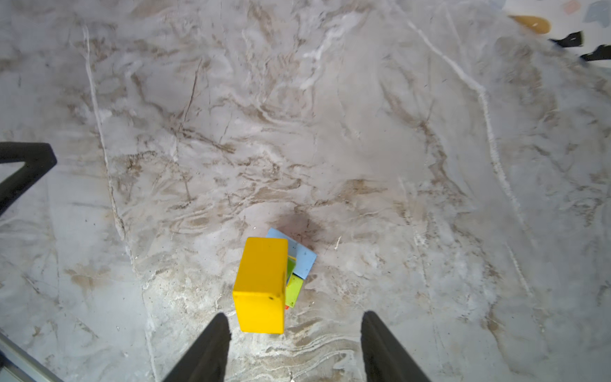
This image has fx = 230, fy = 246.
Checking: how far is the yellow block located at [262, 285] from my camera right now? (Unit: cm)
~13.6 centimeters.
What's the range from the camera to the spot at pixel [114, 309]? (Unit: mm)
~284 millimeters.
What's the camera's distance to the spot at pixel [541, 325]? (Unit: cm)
~30.8 centimeters.
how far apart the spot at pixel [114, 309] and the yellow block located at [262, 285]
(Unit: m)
~0.275 meters.
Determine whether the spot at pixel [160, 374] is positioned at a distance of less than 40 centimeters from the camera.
Yes.
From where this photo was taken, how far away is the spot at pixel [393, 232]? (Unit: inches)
~12.4 inches.
